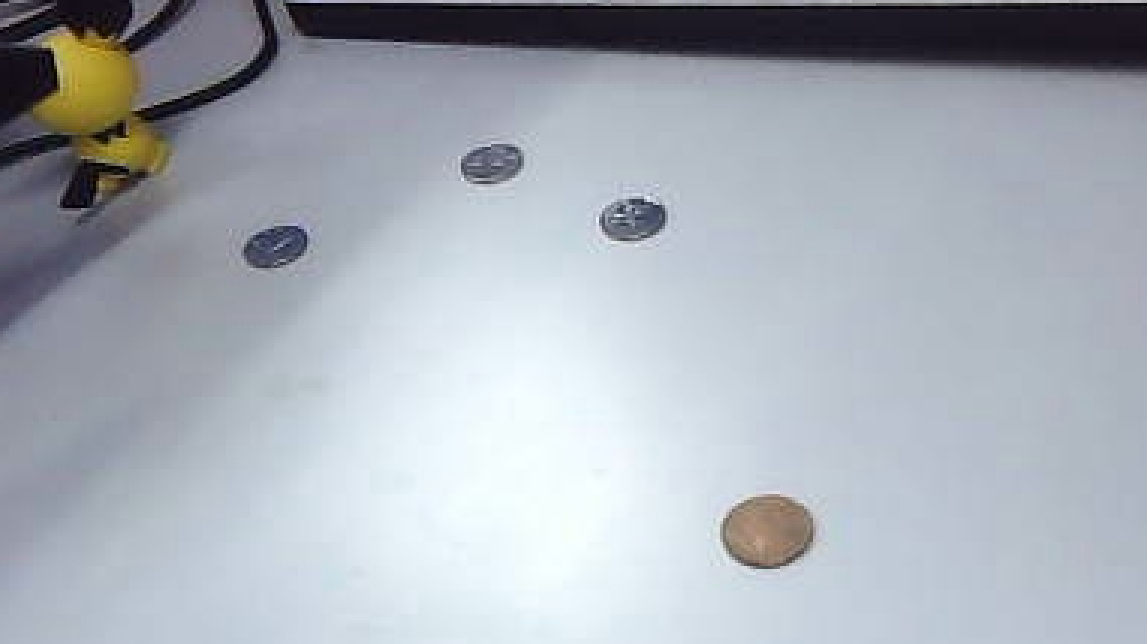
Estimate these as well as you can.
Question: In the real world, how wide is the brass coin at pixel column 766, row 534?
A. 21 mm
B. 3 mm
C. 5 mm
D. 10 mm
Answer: A

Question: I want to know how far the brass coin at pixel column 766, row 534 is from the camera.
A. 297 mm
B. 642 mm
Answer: A

